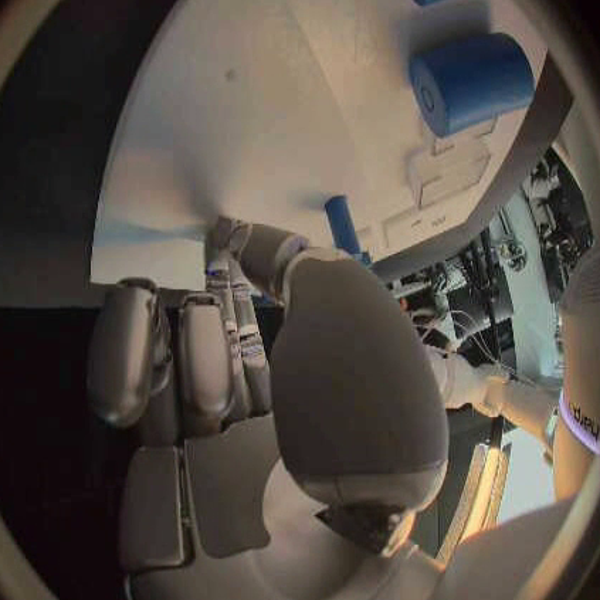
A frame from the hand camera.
1. between the spot at pixel 258,183 and the spot at pixel 433,231 which is further from camera
The spot at pixel 433,231
2. how far apart the spot at pixel 404,202 and the spot at pixel 324,92
149mm
3. Need depth of the spot at pixel 392,253 from the camera.
340mm
4. Please tell me the depth of the spot at pixel 355,203 as seen from the camera.
159mm
5. Not the pixel distance, the real one: how far is the spot at pixel 392,253 from the spot at pixel 355,203?
221mm
